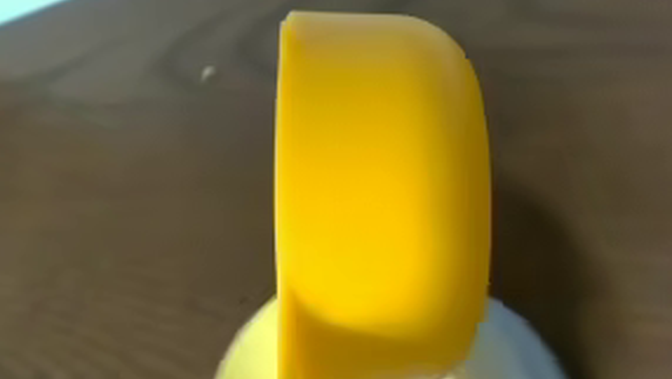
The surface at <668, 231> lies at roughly 0.311m from the camera.
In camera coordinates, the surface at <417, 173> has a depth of 0.103m.
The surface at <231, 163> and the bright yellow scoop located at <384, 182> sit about 0.393m from each other.
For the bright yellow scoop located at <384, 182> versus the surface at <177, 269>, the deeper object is the surface at <177, 269>.
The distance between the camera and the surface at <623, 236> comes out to 0.321m.
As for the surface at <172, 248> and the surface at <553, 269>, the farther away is the surface at <172, 248>.
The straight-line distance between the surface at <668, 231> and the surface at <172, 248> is 0.303m.
